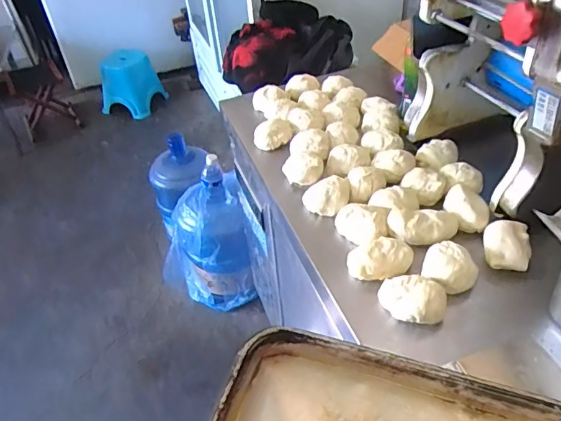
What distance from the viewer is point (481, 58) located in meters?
0.800

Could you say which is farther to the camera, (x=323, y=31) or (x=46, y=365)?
(x=46, y=365)

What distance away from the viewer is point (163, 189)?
1711mm

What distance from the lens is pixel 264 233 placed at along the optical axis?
1065mm

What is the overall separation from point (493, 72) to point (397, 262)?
39.8 cm

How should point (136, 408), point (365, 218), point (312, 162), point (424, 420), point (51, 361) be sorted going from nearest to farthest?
point (424, 420), point (365, 218), point (312, 162), point (136, 408), point (51, 361)

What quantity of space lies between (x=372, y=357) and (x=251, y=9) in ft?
4.488

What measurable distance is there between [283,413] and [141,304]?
143.2 centimetres

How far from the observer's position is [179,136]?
169.1 centimetres

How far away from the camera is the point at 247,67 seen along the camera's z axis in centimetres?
136.7

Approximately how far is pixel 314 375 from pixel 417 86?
0.598 m

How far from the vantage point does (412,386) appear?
43.2cm

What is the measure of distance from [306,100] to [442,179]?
0.354m

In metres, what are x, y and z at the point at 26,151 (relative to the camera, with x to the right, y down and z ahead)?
(-1.394, -0.323, 2.620)

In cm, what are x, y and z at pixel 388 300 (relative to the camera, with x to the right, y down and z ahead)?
(13.9, 11.6, 61.3)

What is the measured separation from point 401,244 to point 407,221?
0.047 m

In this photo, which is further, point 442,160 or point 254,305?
point 254,305

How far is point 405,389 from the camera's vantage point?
0.430 metres

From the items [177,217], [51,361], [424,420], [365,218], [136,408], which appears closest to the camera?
[424,420]

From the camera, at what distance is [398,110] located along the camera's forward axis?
3.043 ft

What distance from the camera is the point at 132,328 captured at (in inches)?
64.24

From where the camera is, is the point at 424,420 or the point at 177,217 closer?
the point at 424,420

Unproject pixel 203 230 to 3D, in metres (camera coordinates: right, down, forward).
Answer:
(-0.229, 0.058, 1.413)
